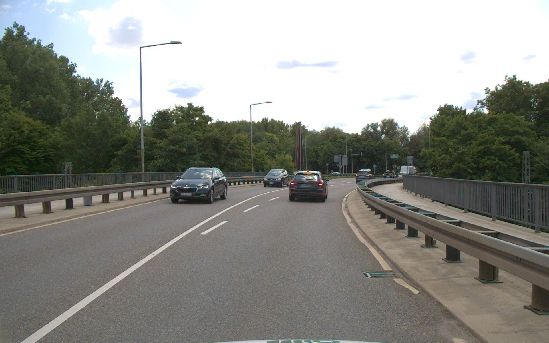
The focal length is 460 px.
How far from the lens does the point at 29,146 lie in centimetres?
5628

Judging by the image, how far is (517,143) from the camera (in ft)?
218

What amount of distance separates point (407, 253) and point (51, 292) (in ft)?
18.8

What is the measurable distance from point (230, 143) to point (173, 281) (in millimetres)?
47431

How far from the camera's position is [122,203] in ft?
59.2

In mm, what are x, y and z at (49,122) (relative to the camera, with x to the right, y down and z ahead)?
(-34869, -6754, 70142)

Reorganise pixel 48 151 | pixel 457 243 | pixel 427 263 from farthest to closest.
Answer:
pixel 48 151 > pixel 427 263 > pixel 457 243

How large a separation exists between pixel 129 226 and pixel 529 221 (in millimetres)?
9567

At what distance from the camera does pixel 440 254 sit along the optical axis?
788 cm

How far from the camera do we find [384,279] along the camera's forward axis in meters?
6.64

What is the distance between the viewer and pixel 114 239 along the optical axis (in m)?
9.66

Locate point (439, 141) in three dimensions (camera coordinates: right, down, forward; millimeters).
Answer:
(22735, -3690, 65361)

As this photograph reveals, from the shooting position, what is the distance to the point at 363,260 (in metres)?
7.98

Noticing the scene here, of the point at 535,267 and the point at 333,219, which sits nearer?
the point at 535,267

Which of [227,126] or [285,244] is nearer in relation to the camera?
[285,244]

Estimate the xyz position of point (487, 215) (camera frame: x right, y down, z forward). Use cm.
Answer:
(602, 129, 1335)

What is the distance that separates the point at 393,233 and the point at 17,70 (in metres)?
77.8

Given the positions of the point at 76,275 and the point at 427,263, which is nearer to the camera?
the point at 76,275

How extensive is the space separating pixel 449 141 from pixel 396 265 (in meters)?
60.6

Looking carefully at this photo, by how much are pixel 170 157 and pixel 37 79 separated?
41.0 m

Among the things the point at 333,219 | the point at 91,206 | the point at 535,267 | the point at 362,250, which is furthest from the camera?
the point at 91,206

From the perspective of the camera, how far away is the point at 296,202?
70.4 ft

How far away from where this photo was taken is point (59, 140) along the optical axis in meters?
60.2
